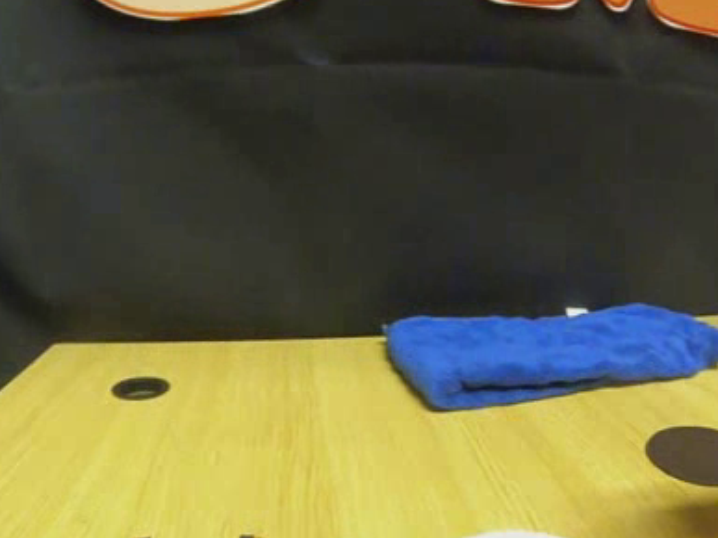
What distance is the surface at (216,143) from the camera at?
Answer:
That's 567 mm.
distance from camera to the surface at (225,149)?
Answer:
About 571 mm from the camera.
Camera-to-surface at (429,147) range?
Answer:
It's roughly 600 mm from the lens.
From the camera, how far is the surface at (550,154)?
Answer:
It's roughly 613 mm from the lens.
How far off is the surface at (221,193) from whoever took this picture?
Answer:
Maybe 586 mm.
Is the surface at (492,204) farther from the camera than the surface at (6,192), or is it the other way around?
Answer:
Farther: the surface at (492,204)
